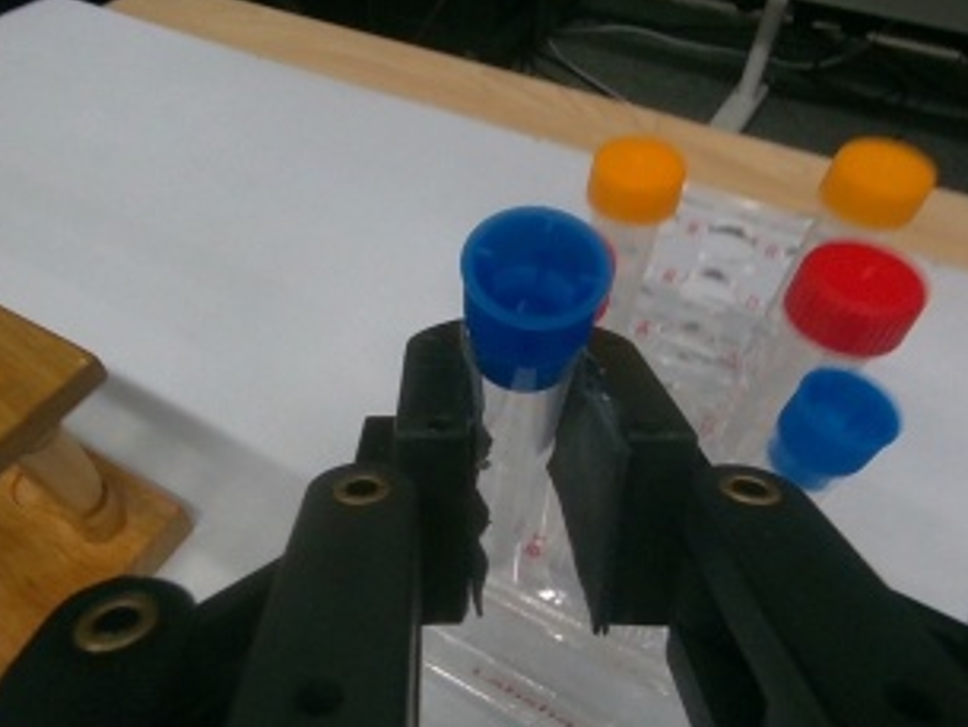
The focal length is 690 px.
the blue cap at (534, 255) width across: 1.5 cm
